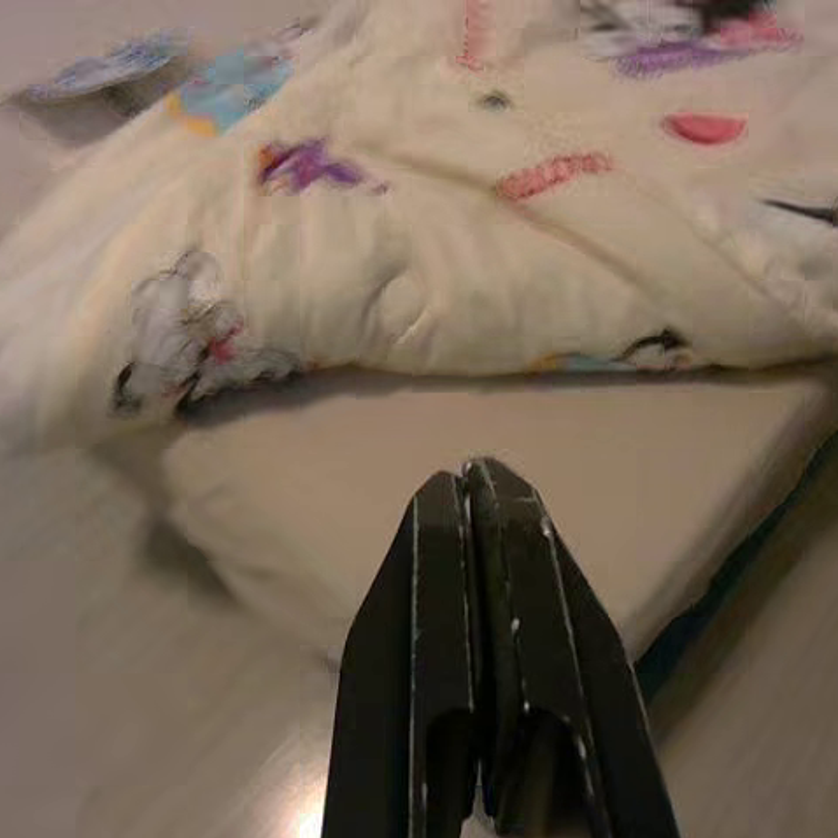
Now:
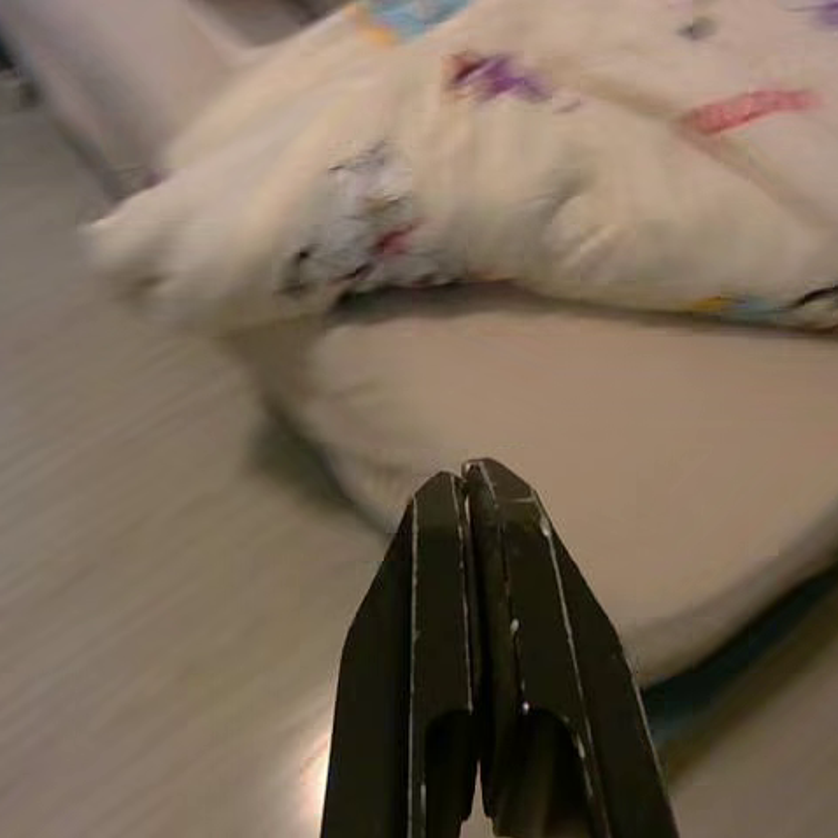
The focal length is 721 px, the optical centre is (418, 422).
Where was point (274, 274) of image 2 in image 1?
[106, 392]
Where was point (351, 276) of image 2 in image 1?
[182, 387]
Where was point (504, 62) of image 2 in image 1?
[310, 151]
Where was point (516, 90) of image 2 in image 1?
[324, 178]
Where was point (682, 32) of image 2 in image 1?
[483, 102]
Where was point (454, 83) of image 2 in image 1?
[262, 178]
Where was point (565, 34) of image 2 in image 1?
[374, 113]
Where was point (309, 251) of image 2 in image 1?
[130, 371]
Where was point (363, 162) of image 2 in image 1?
[171, 275]
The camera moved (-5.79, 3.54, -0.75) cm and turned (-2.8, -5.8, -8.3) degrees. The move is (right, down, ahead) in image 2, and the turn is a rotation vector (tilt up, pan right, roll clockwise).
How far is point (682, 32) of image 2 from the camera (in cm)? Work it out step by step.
Match in image 1: (483, 102)
Lens distortion: small
Corrected for the turn = (483, 102) rotated by (2.8, 5.8, 8.3) degrees = (610, 72)
Shift in x = 610 - 682 = -72 px
Pixels from centre = 610 - 418 = 192 px
Depth = (focal length × move right - pixels from centre × move ahead) / shift = (721 × (-5.79) - 192 × (-0.75)) / (-72) = (-4174.59 - (-144)) / (-72) = -4030.59 / (-72) = 56.0 cm
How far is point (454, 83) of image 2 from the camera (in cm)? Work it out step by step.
Match in image 1: (262, 178)
Lens distortion: small
Corrected for the turn = (262, 178) rotated by (2.8, 5.8, 8.3) degrees = (374, 127)
Shift in x = 374 - 454 = -80 px
Pixels from centre = 374 - 418 = -44 px
Depth = (focal length × move right - pixels from centre × move ahead) / shift = (721 × (-5.79) - (-44) × (-0.75)) / (-80) = (-4174.59 - 33) / (-80) = -4207.59 / (-80) = 52.6 cm
